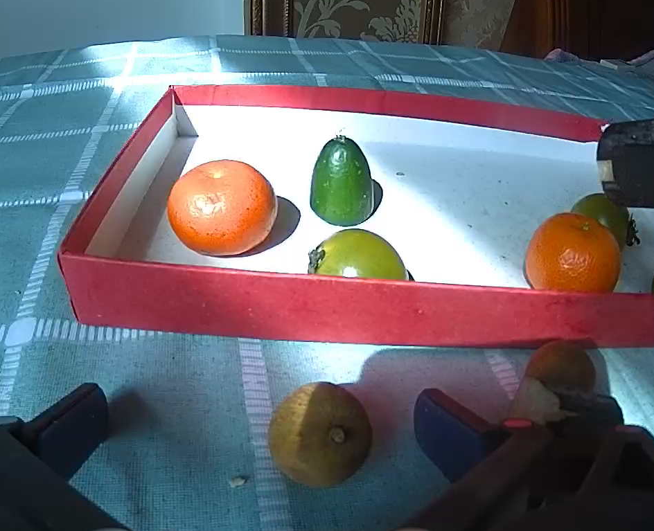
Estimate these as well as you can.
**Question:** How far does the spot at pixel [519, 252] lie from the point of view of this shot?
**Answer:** Roughly 24.6cm.

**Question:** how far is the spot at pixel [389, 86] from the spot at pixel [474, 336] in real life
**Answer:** Roughly 32.8cm.

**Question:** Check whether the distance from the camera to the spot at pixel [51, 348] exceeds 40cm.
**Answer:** No.

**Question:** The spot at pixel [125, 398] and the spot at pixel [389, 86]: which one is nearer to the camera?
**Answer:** The spot at pixel [125, 398].

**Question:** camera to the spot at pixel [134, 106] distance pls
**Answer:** Roughly 37.2cm.

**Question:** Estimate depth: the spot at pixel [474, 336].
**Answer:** Roughly 18.1cm.

